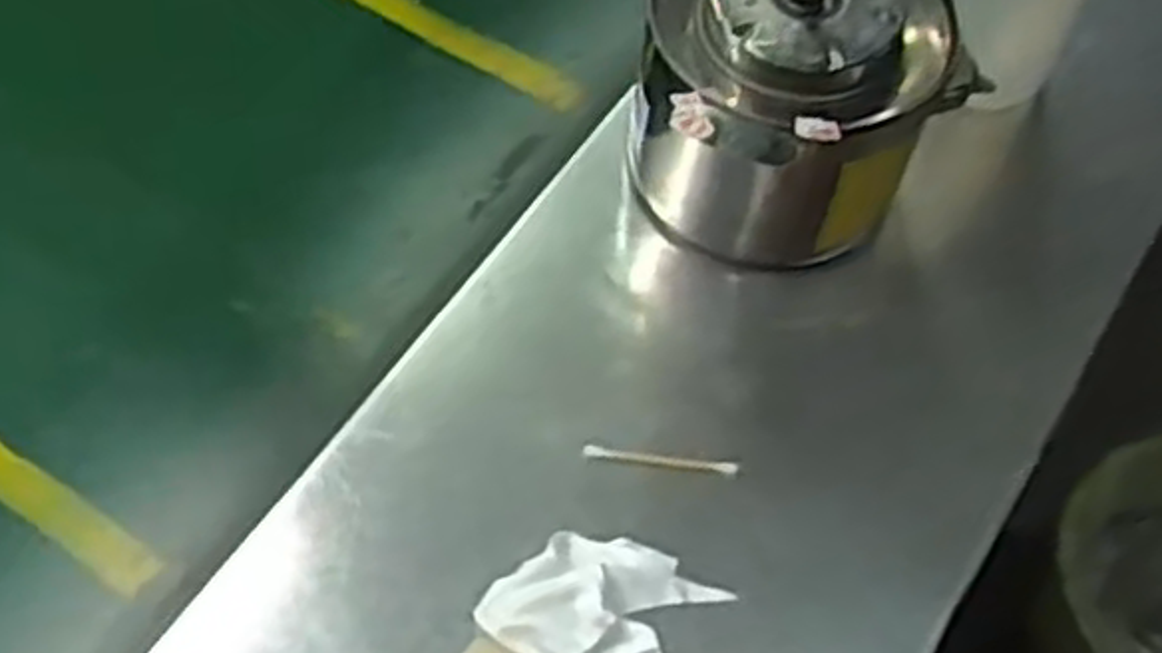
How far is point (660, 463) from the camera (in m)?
0.627
